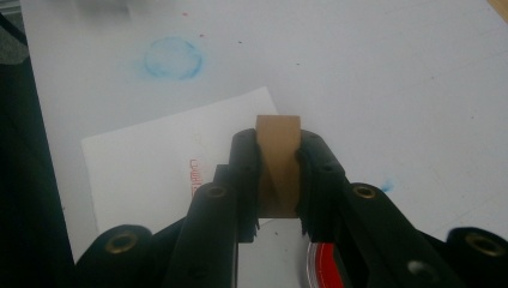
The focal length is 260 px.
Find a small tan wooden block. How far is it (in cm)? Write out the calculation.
Location: (277, 129)
Endpoints: (278, 115), (278, 217)
Apparent span = 217 - 115 = 102 px
Actual span ≈ 3.8 cm
Depth = focal length × actual span / apparent span = 260 × 3.8 / 102 = 9.7 cm
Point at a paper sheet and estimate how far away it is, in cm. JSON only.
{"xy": [152, 159], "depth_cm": 19.2}
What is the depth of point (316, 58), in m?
0.250
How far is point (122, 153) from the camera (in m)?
0.190
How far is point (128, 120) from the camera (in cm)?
19.9
